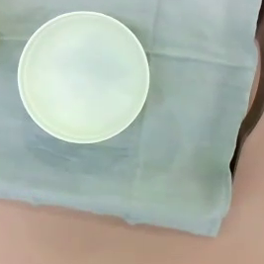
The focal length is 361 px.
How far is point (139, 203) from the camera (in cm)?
36.9
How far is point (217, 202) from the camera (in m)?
0.35
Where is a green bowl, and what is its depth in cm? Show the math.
Position in the image: (83, 76)
Edges: (25, 106), (143, 47)
Apparent size = sqrt((143 - 25)^2 + (106 - 47)^2) = 132 px
True size ≈ 11.7 cm
Distance = focal length * true size / apparent size = 361 * 11.7 / 132 = 32.0 cm
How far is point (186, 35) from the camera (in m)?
0.32
